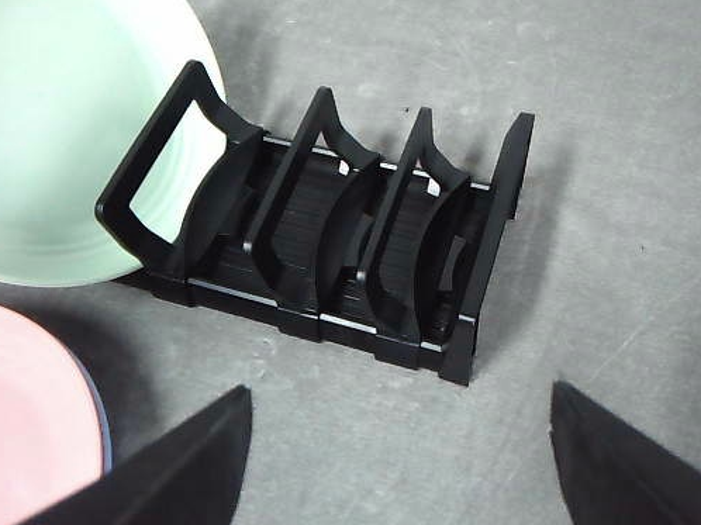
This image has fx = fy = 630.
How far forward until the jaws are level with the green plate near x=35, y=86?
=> about 240 millimeters
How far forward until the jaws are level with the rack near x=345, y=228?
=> about 234 millimeters
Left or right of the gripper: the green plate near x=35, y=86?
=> left
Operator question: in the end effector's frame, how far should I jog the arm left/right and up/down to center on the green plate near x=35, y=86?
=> left by 191 millimeters and up by 32 millimeters
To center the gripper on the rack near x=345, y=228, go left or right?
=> left
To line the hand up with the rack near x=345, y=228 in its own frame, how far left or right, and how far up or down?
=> left by 30 millimeters and down by 44 millimeters
